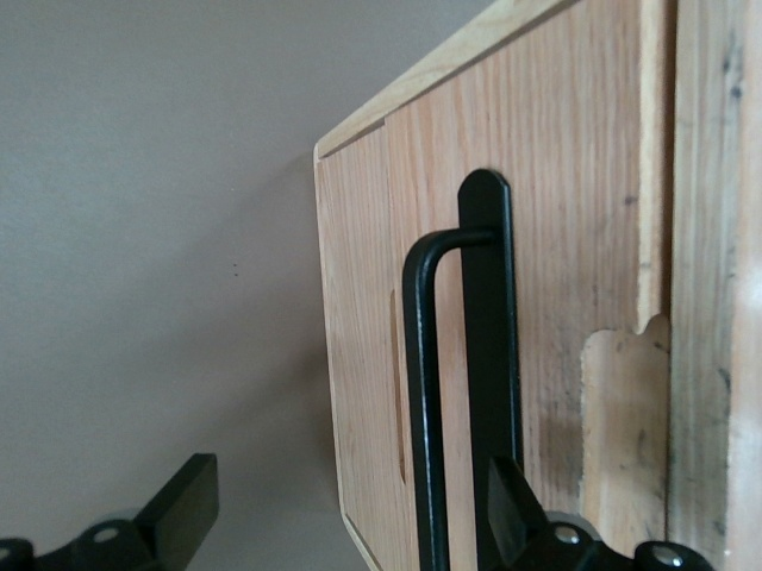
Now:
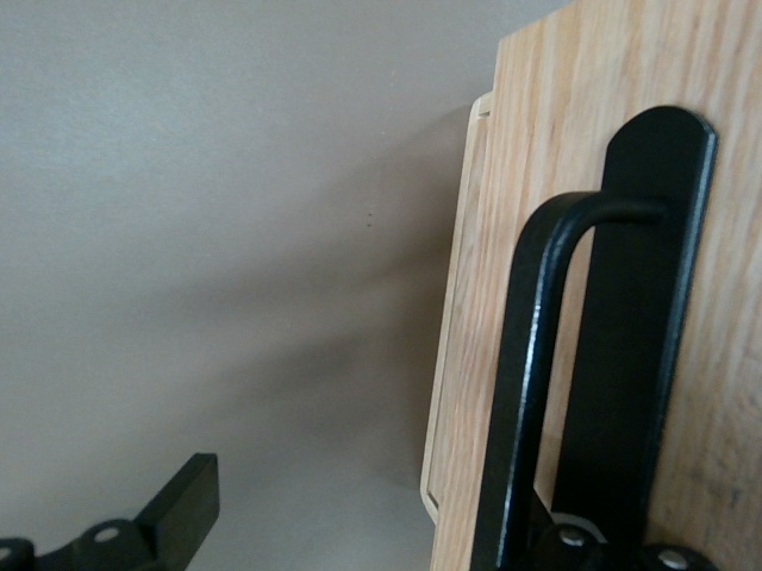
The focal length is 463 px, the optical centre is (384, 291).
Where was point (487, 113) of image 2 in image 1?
[322, 157]
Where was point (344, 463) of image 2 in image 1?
[260, 502]
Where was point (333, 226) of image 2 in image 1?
[201, 282]
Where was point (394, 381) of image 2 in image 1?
[293, 413]
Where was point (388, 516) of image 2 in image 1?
[317, 545]
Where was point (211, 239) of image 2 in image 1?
[80, 315]
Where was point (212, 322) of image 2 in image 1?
[96, 393]
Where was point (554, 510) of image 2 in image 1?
moved
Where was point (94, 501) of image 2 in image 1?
out of view
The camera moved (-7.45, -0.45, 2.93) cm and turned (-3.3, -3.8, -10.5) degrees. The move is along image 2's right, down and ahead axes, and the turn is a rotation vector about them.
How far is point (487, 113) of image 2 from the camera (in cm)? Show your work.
Match in image 1: (322, 157)
Lens distortion: small
Corrected for the turn = (322, 157) rotated by (3.3, 3.8, 10.5) degrees = (380, 122)
Parallax in x = 380 - 487 = -107 px
Pixels from centre = 380 - 384 = -4 px
Depth = (focal length · move right - pixels from centre · move ahead) / parallax = (463 · (-7.45) - (-4) · 2.93) / (-107) = (-3449.35 - (-11.72)) / (-107) = -3437.63 / (-107) = 32.1 cm
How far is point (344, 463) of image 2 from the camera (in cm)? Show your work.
Match in image 1: (260, 502)
Lens distortion: small
Corrected for the turn = (260, 502) rotated by (3.3, 3.8, 10.5) degrees = (262, 445)
Parallax in x = 262 - 344 = -82 px
Pixels from centre = 262 - 384 = -122 px
Depth = (focal length · move right - pixels from centre · move ahead) / parallax = (463 · (-7.45) - (-122) · 2.93) / (-82) = (-3449.35 - (-357.46)) / (-82) = -3091.89 / (-82) = 37.7 cm
